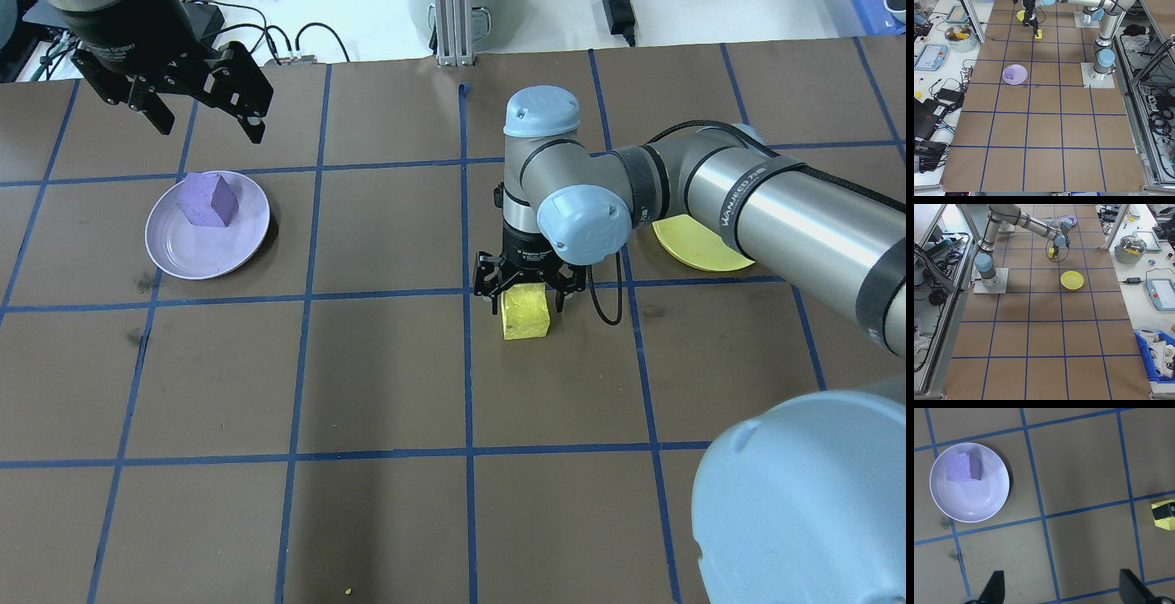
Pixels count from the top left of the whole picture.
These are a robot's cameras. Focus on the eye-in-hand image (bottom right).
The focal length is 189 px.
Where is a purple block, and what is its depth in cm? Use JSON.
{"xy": [963, 467], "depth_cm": 42.7}
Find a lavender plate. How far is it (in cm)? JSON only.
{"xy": [975, 508], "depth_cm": 49.5}
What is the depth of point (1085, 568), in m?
0.52
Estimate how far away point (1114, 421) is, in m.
0.49
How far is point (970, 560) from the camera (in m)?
0.51
